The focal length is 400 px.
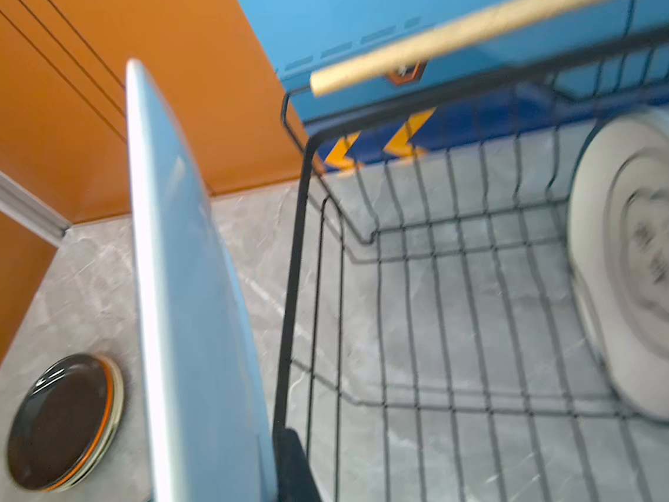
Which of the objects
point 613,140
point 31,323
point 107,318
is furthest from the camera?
point 31,323

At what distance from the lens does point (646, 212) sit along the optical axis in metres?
0.29

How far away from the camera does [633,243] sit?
1.008 ft

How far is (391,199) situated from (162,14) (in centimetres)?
32.9

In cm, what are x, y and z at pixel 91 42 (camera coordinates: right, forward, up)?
(-29.2, 41.8, 23.6)

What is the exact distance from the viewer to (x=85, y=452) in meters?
0.42

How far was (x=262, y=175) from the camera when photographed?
597 mm

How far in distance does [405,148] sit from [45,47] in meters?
0.47

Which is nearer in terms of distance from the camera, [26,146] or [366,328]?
[366,328]

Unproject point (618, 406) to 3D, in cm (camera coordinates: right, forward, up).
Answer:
(19.9, 34.0, -10.3)

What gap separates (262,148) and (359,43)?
19.7cm

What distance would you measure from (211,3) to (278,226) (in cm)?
26.6

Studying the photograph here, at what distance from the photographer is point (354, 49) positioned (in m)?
0.42

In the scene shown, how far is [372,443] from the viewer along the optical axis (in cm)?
37.5

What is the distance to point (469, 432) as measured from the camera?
1.173 feet

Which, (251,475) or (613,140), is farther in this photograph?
(613,140)

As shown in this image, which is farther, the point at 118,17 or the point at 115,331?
the point at 115,331

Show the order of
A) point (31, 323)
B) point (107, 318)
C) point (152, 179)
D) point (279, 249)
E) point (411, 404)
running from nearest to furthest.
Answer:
point (152, 179) → point (411, 404) → point (279, 249) → point (107, 318) → point (31, 323)

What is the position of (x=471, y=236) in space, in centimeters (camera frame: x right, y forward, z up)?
(13.4, 44.0, 1.5)

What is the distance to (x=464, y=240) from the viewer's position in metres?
0.44

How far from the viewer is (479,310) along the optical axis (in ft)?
1.32

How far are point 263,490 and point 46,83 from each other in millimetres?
608

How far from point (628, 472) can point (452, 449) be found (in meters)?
0.11
